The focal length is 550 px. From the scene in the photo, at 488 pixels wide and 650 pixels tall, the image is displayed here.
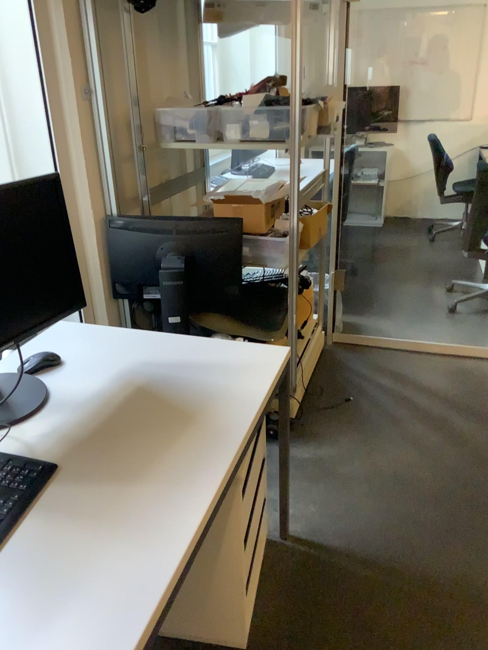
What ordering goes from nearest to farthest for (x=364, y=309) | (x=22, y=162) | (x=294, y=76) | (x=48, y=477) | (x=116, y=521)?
1. (x=116, y=521)
2. (x=48, y=477)
3. (x=294, y=76)
4. (x=22, y=162)
5. (x=364, y=309)

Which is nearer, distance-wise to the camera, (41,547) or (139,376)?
(41,547)

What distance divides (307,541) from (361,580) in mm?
219

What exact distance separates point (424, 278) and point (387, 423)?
197cm

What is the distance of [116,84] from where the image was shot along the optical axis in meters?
2.14

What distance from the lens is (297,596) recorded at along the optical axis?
1.69 metres

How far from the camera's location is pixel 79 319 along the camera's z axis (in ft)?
7.14

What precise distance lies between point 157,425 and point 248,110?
5.08 ft

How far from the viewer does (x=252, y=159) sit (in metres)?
2.73

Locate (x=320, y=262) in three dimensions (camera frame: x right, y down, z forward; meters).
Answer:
(0.43, -0.35, 3.08)

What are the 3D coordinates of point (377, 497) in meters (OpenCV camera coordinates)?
(0.50, 0.65, 2.06)

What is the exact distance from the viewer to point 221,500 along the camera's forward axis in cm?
137

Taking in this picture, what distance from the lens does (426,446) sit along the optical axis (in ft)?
7.65

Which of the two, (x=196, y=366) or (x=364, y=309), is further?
(x=364, y=309)

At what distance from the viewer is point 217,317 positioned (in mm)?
2436

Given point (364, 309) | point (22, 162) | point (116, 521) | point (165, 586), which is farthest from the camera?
point (364, 309)

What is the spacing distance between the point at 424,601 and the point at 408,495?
0.46 meters

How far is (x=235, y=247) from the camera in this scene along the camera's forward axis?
7.54 feet

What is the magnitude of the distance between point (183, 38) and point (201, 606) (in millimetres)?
2598

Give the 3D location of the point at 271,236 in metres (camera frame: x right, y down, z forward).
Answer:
(0.12, -0.39, 2.40)

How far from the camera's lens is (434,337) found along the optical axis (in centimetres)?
319

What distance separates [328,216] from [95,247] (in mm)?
1279

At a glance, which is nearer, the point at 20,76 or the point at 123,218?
the point at 20,76
